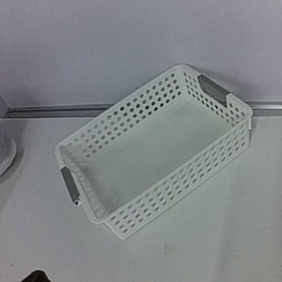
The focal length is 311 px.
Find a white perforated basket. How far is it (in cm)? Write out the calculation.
Location: (171, 188)
Endpoints: (75, 204), (231, 92)
Size in the image = sqrt((231 - 75)^2 + (204 - 92)^2) = 192 px
True size: about 30.5 cm
Depth = focal length * true size / size in the image = 311 * 30.5 / 192 = 49.4 cm
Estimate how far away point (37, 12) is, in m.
0.570
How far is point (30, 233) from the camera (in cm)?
51.6
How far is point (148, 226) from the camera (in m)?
0.476
